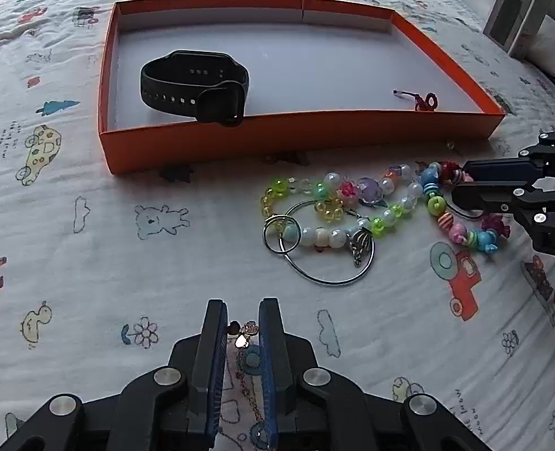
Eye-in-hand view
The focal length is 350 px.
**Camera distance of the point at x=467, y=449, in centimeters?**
around 5.5 cm

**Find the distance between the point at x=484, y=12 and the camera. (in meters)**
around 0.493 m

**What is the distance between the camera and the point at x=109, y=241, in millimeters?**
around 149 mm

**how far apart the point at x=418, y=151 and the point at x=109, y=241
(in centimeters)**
around 20.3 cm

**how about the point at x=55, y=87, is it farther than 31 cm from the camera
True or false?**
false

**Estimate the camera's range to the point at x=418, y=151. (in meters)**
around 0.226 m

